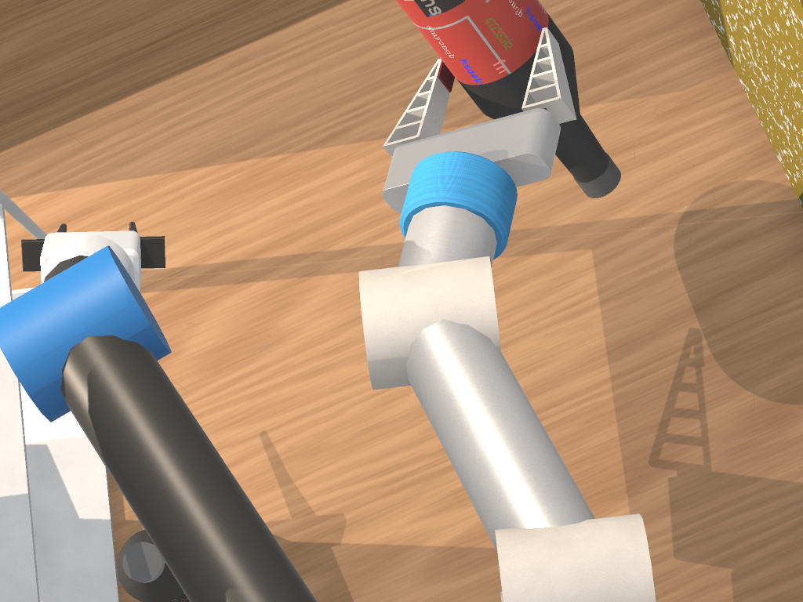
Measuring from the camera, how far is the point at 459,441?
3.874 feet

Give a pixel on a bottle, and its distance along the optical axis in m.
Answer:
(504, 67), 1.372 m

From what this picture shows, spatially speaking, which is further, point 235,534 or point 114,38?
point 114,38

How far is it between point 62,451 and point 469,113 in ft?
1.48

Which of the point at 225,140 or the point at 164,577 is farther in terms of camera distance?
the point at 225,140

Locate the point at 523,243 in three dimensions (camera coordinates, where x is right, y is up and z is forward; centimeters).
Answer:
(10.4, 4.9, 176.0)

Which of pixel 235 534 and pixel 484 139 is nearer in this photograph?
pixel 235 534

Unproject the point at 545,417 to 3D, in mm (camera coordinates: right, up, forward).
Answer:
(120, -97, 1733)

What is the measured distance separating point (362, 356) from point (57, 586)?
1.044ft

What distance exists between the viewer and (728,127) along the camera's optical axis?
5.806ft

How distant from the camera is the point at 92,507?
173.2 cm

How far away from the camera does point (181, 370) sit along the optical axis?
175.5 centimetres

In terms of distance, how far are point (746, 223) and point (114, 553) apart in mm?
600

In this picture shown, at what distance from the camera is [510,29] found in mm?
1358

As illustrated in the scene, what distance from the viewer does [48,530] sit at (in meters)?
1.73

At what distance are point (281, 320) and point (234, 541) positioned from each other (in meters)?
0.63

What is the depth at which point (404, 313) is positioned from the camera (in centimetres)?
122.9

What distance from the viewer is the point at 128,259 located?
4.476ft
